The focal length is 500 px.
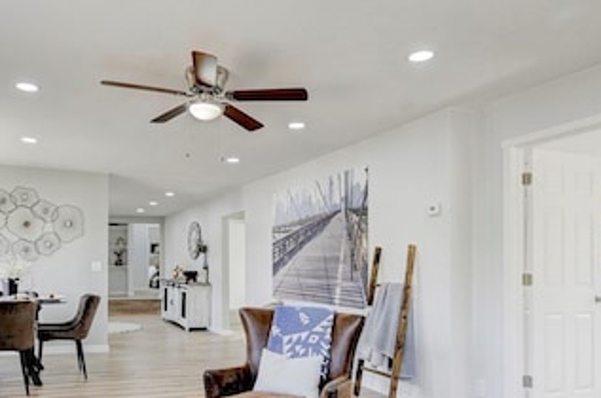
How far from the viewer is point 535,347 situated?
3910 millimetres

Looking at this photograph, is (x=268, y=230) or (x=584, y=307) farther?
(x=268, y=230)

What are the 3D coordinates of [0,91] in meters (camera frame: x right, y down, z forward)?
(-2.18, -0.77, 3.44)

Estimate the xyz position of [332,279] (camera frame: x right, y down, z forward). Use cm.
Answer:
(31, 88, 534)

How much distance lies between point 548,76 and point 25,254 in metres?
5.76

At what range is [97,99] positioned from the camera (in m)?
3.63

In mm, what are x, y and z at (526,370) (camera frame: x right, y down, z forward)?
(1636, 1298, 3853)

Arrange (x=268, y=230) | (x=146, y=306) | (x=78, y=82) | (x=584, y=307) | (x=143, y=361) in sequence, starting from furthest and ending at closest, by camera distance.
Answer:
(x=146, y=306) > (x=268, y=230) > (x=143, y=361) > (x=584, y=307) > (x=78, y=82)

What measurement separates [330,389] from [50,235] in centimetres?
509

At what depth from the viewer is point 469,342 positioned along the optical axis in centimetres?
407

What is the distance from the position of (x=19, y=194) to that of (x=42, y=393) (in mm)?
2931

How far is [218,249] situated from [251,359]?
5.86 meters

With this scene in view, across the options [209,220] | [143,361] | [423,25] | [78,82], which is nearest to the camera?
[423,25]

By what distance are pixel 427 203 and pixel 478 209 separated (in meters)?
0.38

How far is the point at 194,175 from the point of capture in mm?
6728

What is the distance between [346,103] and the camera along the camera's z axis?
397 cm

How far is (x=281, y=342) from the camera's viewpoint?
286cm

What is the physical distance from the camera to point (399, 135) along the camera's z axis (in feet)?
15.4

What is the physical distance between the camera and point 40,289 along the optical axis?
5.96 m

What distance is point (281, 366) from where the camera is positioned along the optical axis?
8.90ft

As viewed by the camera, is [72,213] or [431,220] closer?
[431,220]

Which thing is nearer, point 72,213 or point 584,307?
point 584,307

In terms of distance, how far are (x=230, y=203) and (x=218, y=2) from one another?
600cm
